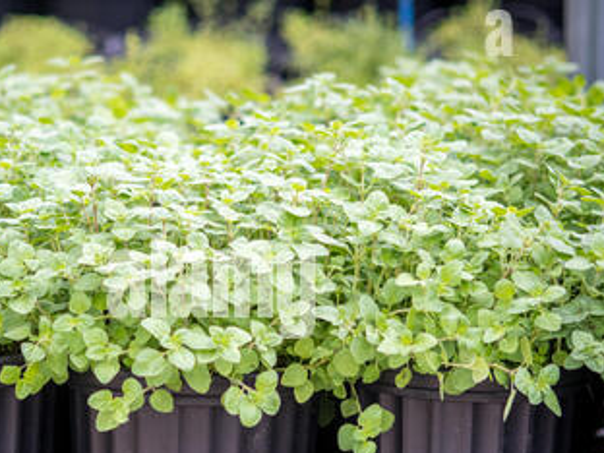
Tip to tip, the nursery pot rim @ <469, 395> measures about 6.1 inches.
